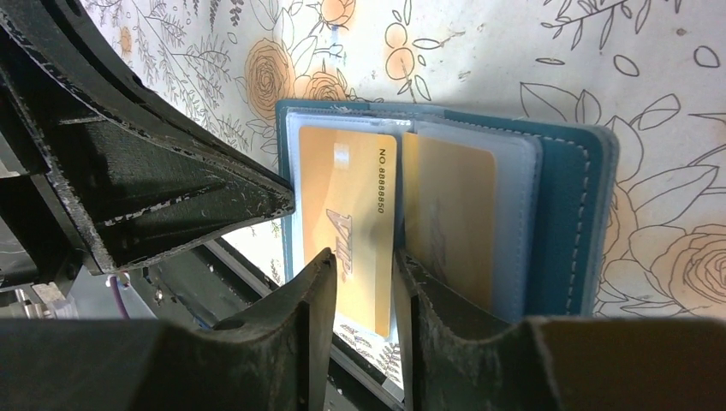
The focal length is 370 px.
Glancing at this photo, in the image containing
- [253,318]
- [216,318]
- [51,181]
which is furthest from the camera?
[216,318]

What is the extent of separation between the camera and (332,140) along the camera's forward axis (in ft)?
0.50

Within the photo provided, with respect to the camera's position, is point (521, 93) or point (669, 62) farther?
point (521, 93)

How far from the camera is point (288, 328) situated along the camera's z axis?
7.2 cm

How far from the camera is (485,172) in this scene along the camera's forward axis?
101 mm

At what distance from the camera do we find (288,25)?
0.17m

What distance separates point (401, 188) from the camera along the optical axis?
13.6cm

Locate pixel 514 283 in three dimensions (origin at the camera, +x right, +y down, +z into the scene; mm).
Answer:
(41, 20, 102)

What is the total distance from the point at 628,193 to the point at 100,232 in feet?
0.58

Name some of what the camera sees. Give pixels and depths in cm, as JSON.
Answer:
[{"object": "blue card holder", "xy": [565, 214], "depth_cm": 9.3}]

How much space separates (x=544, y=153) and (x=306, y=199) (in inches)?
4.29

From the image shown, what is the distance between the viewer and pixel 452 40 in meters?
0.12

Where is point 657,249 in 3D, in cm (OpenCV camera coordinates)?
(8.0, 1.1, 10.1)

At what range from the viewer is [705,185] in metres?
0.09

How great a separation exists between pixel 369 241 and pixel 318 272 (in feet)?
0.14

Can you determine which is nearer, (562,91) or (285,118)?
(562,91)

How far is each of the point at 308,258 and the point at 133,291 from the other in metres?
0.33

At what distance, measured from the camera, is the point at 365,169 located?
14.4 centimetres
